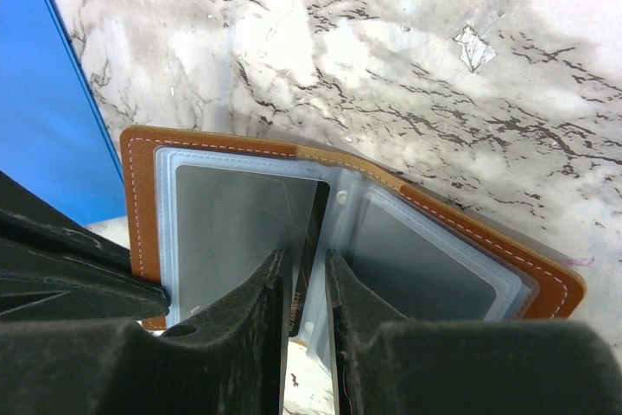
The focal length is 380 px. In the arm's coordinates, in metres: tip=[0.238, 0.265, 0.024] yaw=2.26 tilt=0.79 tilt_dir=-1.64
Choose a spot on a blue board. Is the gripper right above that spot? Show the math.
Blue board: pixel (22, 95)
Where the gripper would land: (307, 257)
Gap right in the picture ~ -0.272 m
Gap up in the picture ~ 0.054 m
Picture right, in the arm's axes = (cos(yaw), sin(yaw)) = (cos(2.26), sin(2.26)) = (-0.636, 0.772)
Picture up, in the arm's axes = (-sin(yaw), cos(yaw)) = (-0.772, -0.636)
Move = gap right * picture right + gap up * picture up = -0.272 * (-0.636, 0.772) + 0.054 * (-0.772, -0.636) = (0.131, -0.244) m
Target = tip + move = (0.238, 0.265) + (0.131, -0.244) = (0.369, 0.021) m
Length of the move = sqrt(0.131**2 + (-0.244)**2) = 0.277 m
Lined up (within 0.02 m)? 0.277 >= 0.02, so no
